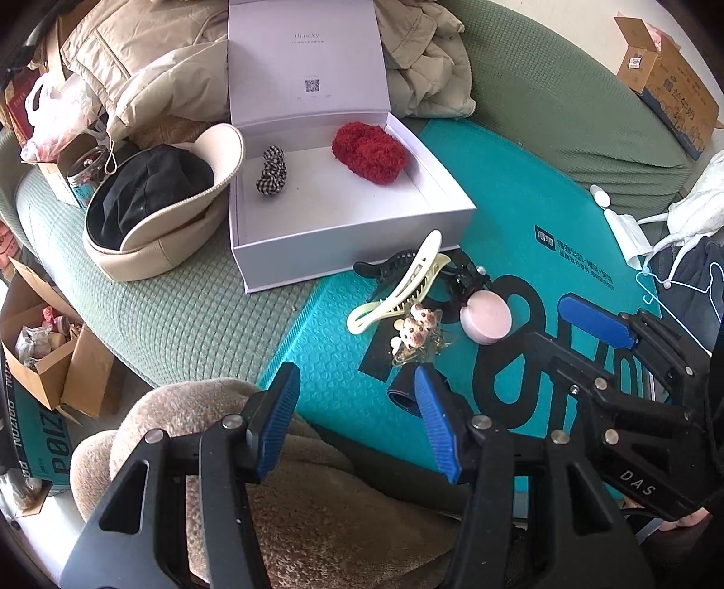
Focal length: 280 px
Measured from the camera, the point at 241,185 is 0.343 meters away.
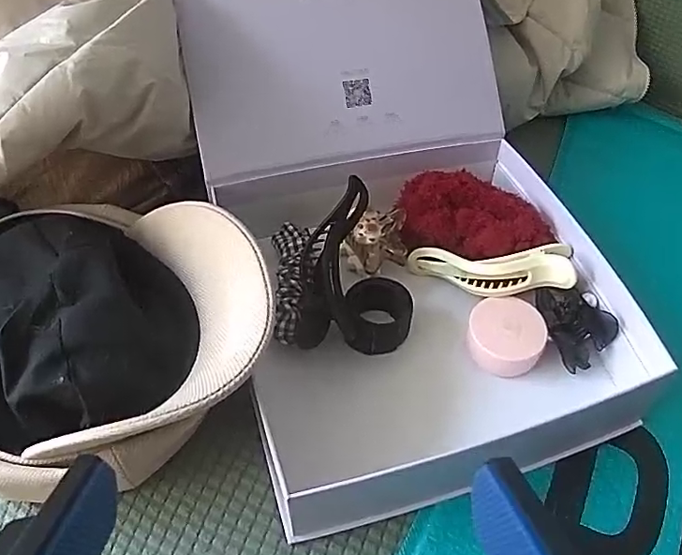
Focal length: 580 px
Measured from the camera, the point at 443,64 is 0.448 meters away.
